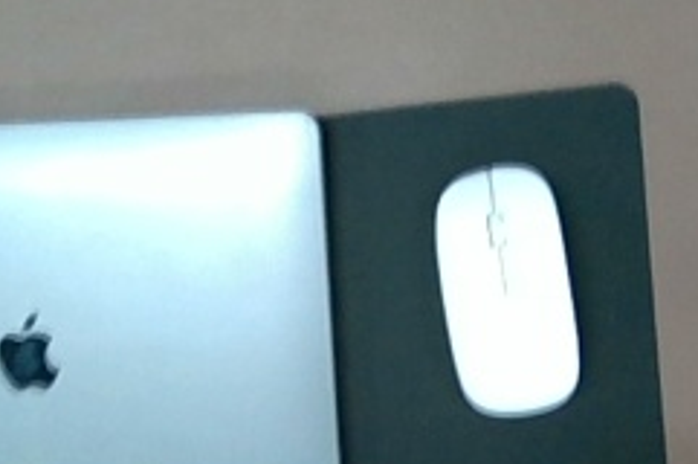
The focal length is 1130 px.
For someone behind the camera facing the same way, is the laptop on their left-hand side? Yes
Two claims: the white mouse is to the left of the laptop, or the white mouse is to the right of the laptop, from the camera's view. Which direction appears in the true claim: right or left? Right
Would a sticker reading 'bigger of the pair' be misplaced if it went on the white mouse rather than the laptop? Yes
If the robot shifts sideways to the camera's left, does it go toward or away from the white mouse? Away from
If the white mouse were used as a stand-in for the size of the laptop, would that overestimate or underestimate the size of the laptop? Underestimate
